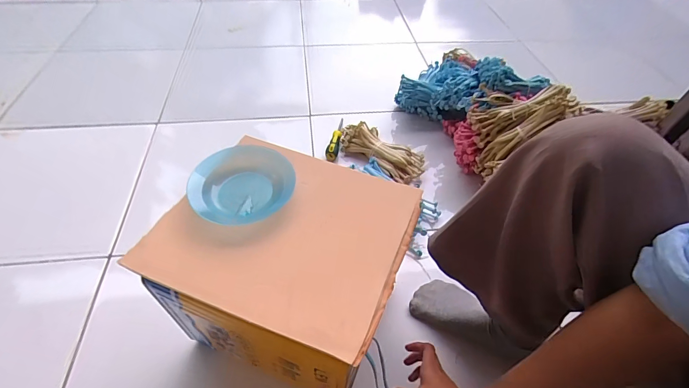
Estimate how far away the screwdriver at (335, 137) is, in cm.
88.2
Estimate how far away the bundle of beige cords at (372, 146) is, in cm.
84.6
